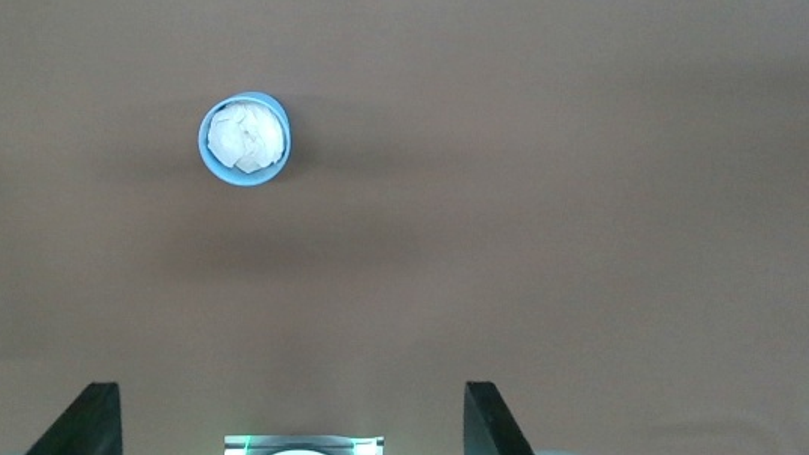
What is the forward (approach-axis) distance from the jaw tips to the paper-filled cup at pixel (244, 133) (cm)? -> roughly 38.3 cm
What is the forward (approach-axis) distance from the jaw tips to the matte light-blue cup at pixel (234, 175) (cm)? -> roughly 36.6 cm
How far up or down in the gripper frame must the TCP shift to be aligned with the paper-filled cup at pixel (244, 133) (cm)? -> 6.6 cm up
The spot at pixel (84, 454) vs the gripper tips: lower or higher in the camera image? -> lower
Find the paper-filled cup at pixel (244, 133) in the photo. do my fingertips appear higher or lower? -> lower
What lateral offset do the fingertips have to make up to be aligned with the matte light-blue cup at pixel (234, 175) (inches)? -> 3.1 in left
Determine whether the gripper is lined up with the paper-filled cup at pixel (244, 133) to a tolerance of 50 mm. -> no
